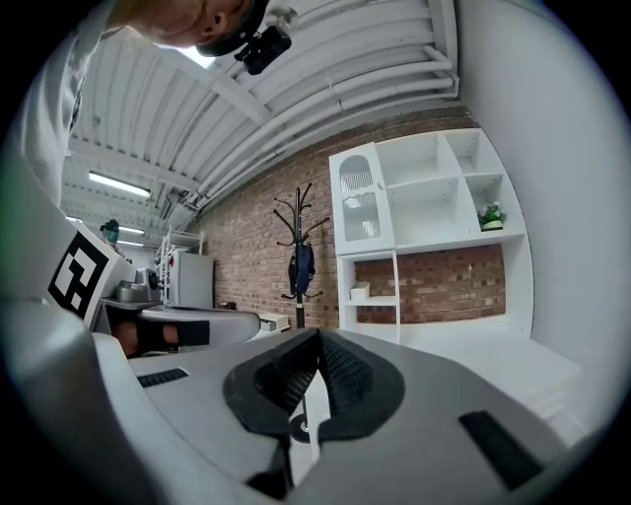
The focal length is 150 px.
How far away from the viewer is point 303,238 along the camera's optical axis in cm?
94.4

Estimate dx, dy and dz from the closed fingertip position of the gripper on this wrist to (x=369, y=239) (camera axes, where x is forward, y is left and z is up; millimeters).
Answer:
(609, -265, 122)

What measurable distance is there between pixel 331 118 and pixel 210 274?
2584 millimetres

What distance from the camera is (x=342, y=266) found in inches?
30.89

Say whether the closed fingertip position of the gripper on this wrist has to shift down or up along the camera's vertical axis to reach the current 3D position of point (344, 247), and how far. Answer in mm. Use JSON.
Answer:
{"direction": "up", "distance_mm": 85}

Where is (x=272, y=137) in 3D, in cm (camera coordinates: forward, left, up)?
(140.0, 50.1, 130.3)

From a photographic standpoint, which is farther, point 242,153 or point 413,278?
point 242,153

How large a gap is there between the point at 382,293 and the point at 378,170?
2.505 feet

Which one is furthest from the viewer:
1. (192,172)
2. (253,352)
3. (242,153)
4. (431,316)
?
(192,172)

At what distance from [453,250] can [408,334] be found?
59.4 centimetres

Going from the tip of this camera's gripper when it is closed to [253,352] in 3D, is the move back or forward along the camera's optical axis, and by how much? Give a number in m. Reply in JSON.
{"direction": "back", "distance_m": 0.042}

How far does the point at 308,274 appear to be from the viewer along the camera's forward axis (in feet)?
2.814

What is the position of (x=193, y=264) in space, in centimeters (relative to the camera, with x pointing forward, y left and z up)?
(180.7, 179.2, -16.9)

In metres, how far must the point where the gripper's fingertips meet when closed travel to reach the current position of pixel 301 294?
0.809

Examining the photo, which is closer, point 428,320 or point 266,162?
point 428,320

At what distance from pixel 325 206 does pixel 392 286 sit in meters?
0.832

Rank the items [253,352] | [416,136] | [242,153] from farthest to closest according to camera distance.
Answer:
1. [242,153]
2. [416,136]
3. [253,352]

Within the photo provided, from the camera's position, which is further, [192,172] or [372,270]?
[192,172]

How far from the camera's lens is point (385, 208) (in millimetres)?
692

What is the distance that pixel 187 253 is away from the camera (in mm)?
1749

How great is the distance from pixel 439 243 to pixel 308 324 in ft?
3.615

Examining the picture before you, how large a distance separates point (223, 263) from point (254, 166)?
57.34 inches

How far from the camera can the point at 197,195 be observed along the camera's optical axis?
208.3 centimetres

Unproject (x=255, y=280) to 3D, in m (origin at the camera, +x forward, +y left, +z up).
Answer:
(1.594, 0.688, -0.308)

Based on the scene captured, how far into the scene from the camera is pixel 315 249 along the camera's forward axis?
125.6 centimetres

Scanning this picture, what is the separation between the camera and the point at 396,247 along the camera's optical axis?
2.152 ft

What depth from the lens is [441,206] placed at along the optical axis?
2.484 ft
